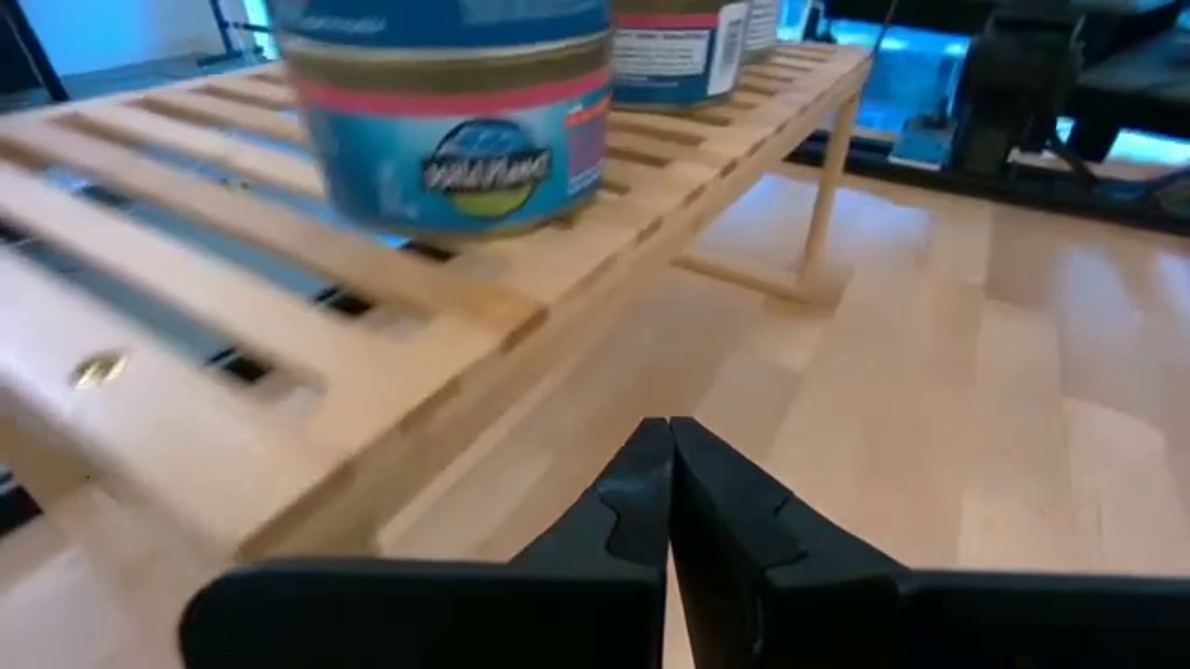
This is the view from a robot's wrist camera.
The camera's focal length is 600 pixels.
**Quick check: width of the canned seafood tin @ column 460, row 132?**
Approximately 0.040 meters.

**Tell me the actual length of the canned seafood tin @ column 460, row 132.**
Approximately 0.069 meters.

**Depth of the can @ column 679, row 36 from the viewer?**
Approximately 0.223 meters.

